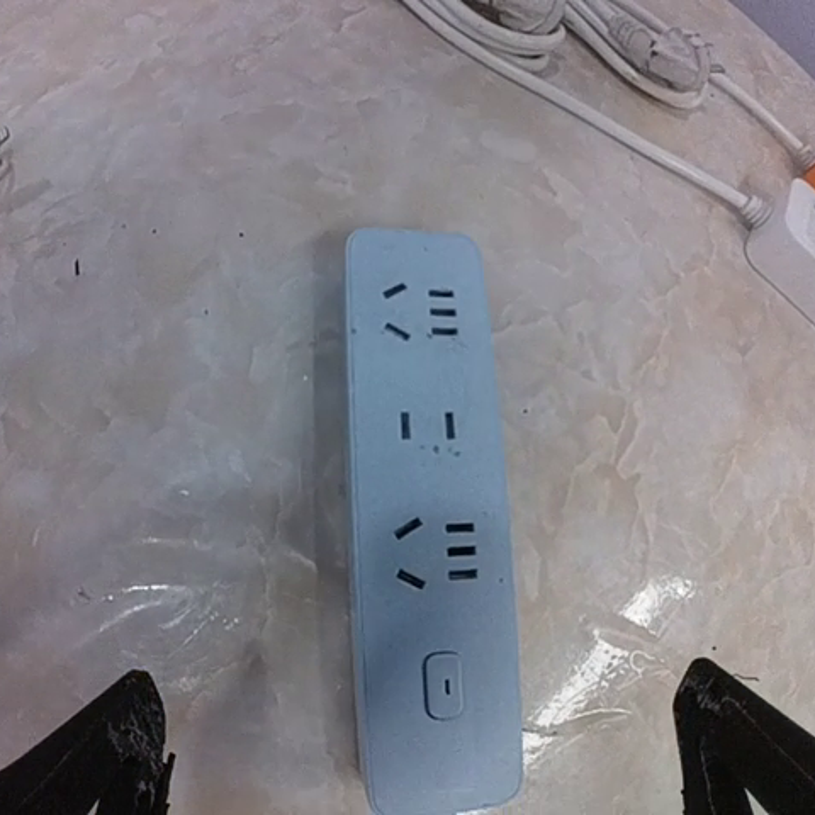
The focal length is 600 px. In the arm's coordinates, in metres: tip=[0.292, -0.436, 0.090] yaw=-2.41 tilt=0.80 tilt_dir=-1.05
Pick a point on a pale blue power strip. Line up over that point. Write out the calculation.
Pale blue power strip: at (433, 584)
Where the gripper would land: (374, 672)
Error right in the picture ≈ 0.016 m
Error up in the picture ≈ 0.022 m
Picture right, in the arm's axes = (cos(yaw), sin(yaw)) = (cos(-2.41), sin(-2.41)) = (-0.744, -0.668)
Picture up, in the arm's axes = (-sin(yaw), cos(yaw)) = (0.668, -0.744)
Move = error right * picture right + error up * picture up = 0.016 * (-0.744, -0.668) + 0.022 * (0.668, -0.744) = (0.003, -0.027) m
New position = tip + move = (0.292, -0.436) + (0.003, -0.027) = (0.295, -0.463) m
Length of the move = sqrt(0.003^2 + (-0.027)^2) = 0.027 m
Already lined up (within 0.02 m)? 0.027 >= 0.02, so no
